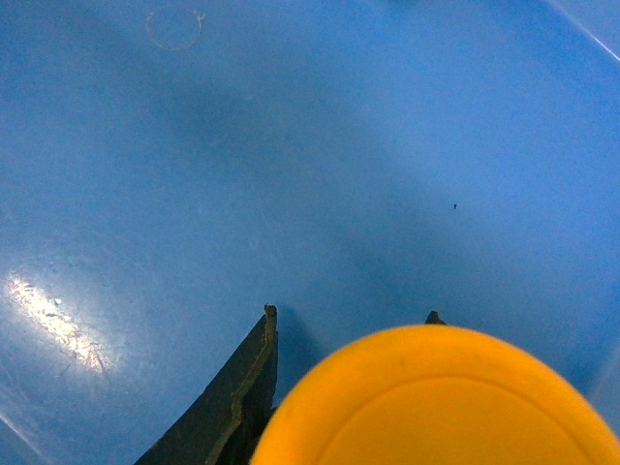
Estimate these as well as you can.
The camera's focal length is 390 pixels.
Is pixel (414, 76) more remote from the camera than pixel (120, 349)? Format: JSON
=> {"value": true}
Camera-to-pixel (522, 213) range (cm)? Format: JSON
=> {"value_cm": 12.4}
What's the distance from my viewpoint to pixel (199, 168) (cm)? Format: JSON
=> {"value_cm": 11.5}
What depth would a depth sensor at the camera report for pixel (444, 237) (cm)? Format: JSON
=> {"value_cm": 11.9}
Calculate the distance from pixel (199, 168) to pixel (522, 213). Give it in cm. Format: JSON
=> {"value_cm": 10.2}
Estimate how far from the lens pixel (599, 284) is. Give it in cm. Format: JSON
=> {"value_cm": 12.2}
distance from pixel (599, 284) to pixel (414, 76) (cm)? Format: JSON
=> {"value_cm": 8.9}
